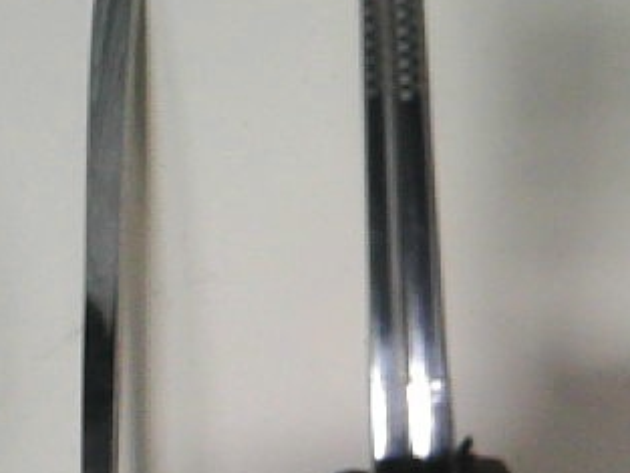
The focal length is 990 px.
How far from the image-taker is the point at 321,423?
17.1 centimetres

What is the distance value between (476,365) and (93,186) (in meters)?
0.08

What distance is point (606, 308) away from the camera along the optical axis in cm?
15.8

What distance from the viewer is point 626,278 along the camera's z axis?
0.16m

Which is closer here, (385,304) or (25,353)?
(385,304)

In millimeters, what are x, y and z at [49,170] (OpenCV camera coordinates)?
(-51, -13, 197)

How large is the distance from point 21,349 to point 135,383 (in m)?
0.03

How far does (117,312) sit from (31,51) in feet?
0.18

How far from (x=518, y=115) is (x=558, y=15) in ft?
0.06

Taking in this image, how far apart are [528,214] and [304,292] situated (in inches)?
1.64

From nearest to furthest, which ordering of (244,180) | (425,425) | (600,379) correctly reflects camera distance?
(425,425)
(600,379)
(244,180)

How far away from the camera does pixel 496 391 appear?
16.2cm

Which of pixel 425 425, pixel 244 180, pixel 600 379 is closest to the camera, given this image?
pixel 425 425

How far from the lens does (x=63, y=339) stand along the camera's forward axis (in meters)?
0.19

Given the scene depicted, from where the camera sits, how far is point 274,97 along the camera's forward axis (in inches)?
7.24

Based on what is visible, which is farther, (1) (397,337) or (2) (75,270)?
(2) (75,270)

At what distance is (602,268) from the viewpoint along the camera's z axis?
0.521ft

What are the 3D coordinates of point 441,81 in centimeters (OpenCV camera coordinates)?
(2.2, -2.7, 17.4)

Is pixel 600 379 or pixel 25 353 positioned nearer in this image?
pixel 600 379

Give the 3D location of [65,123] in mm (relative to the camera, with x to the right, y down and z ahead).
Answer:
(-48, -22, 198)

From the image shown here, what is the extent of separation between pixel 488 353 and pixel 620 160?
3.9cm

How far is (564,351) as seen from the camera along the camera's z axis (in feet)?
0.52

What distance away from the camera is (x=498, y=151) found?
168mm
